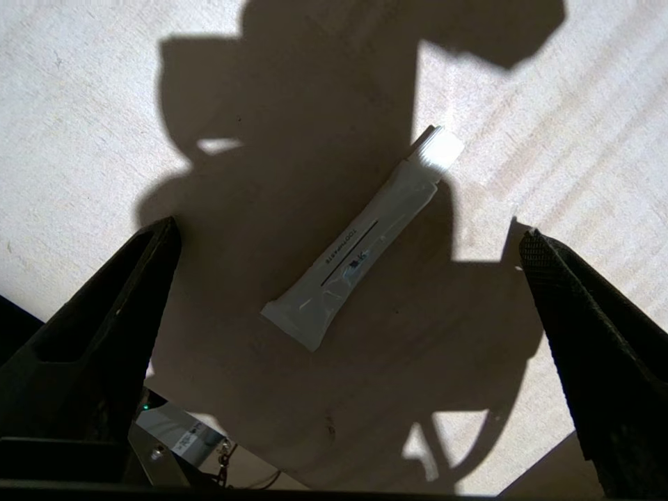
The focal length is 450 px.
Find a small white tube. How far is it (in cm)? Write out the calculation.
Location: (302, 312)
Edges: (286, 332), (442, 129)
Span in pixels = sqrt((442 - 286)^2 + (332 - 129)^2) = 256 px
Actual span ≈ 7.3 cm
Distance from the camera = focal length * actual span / span in pixels = 450 * 7.3 / 256 = 12.8 cm
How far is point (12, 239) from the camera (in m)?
0.13
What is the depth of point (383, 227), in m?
0.12
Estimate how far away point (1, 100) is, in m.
0.11
